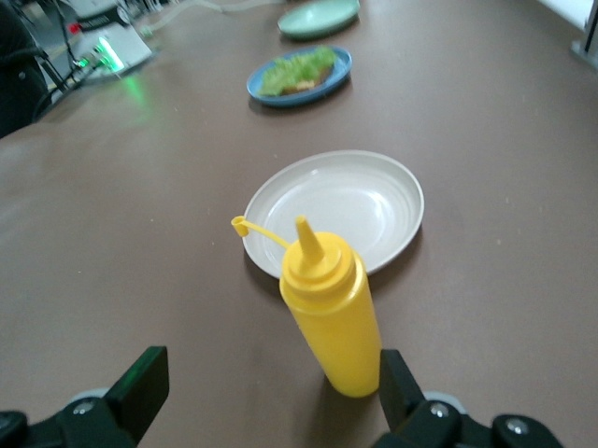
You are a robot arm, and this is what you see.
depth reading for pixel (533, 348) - 0.27m
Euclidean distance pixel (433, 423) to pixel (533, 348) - 0.22m
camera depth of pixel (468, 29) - 0.67m
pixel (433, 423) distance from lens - 0.10m
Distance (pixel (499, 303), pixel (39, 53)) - 1.18m
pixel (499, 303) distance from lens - 0.30m
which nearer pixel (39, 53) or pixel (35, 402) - Pixel (35, 402)
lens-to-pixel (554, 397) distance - 0.24m
